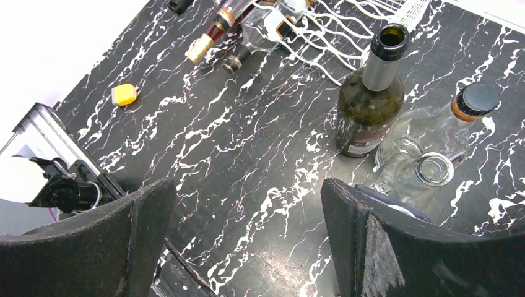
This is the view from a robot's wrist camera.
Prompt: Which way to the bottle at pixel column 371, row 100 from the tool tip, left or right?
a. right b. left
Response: a.

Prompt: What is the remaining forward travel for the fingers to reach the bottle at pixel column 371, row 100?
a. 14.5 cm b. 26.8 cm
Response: a.

